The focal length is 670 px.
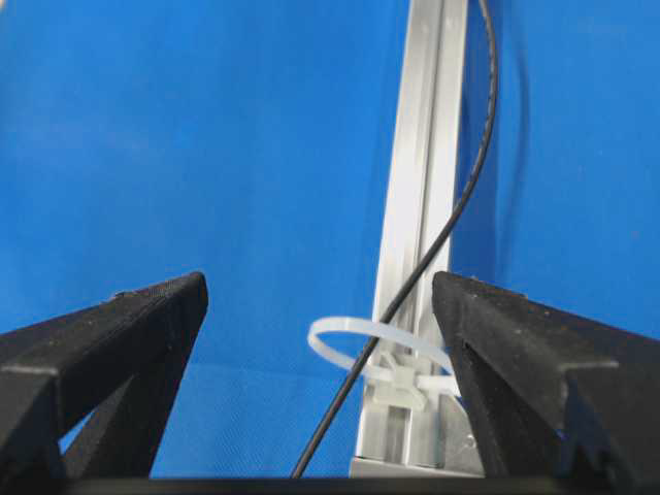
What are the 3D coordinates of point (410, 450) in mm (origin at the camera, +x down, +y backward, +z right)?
(70, -242, 31)

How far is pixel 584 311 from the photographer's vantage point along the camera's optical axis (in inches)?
11.48

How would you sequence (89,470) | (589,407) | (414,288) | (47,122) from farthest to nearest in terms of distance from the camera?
(47,122), (414,288), (89,470), (589,407)

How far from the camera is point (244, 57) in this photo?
37.1 cm

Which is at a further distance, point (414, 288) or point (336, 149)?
point (336, 149)

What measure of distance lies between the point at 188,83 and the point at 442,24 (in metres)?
0.139

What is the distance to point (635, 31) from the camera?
0.360 meters

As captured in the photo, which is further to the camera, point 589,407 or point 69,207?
point 69,207

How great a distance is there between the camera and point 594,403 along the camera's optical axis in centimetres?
7.7

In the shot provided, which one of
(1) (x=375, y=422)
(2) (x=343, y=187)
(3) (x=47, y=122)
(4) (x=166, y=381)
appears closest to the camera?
(4) (x=166, y=381)

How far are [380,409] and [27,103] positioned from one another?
260 mm

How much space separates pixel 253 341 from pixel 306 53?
0.168 meters

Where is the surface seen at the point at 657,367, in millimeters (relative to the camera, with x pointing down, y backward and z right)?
(14, -85, 42)

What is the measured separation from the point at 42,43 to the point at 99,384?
351 millimetres

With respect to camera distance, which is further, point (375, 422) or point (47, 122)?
point (47, 122)

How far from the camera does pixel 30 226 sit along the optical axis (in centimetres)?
33.0

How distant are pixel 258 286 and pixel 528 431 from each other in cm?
20.1

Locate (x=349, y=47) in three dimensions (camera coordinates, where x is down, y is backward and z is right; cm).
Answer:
(-11.5, -36.9, 1.3)

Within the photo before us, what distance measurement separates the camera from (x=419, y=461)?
239 millimetres

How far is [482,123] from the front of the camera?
33.9 cm

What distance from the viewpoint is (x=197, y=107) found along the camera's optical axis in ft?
1.172

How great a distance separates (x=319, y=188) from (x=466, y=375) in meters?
0.204

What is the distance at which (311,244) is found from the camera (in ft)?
1.034
